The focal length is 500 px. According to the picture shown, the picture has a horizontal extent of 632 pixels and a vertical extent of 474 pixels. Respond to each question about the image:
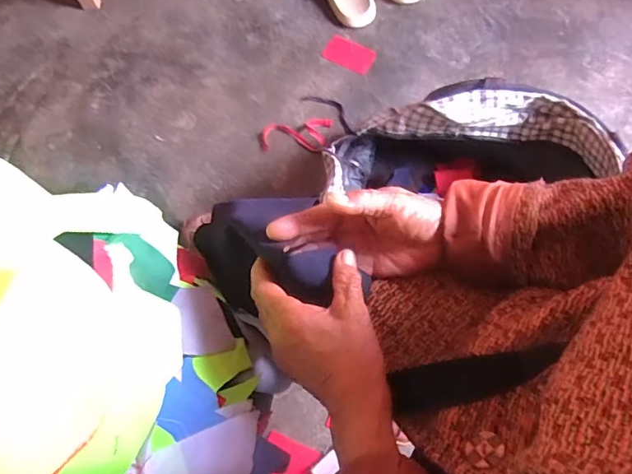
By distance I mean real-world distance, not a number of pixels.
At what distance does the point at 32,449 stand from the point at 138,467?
5.5 centimetres

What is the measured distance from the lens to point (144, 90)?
1047 mm

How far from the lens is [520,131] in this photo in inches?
30.77

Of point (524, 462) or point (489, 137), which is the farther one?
point (489, 137)

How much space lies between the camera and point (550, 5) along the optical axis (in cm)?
101.1

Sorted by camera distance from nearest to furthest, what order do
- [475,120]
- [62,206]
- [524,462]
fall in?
1. [524,462]
2. [62,206]
3. [475,120]

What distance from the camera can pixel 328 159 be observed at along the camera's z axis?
76.3 cm

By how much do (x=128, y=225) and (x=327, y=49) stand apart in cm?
73.3

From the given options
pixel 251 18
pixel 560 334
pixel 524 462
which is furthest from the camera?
pixel 251 18

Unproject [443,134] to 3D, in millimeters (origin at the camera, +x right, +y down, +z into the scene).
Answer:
(205, -162, 778)

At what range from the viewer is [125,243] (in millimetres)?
394

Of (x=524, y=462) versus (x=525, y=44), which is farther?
(x=525, y=44)

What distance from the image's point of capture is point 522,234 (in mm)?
363

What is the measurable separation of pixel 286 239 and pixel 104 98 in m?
0.815

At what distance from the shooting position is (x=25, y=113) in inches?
41.70

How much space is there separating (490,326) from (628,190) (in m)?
0.140

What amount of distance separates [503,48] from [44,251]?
94.7cm

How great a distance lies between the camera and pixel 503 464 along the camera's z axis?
289 millimetres

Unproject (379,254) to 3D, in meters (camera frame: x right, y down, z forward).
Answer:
(0.054, 0.015, 0.410)

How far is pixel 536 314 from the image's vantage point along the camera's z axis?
13.07 inches

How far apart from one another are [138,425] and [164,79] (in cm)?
89.2

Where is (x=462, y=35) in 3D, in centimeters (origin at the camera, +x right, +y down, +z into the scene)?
(30.8, -41.7, 102.1)

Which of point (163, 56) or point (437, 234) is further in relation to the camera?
point (163, 56)
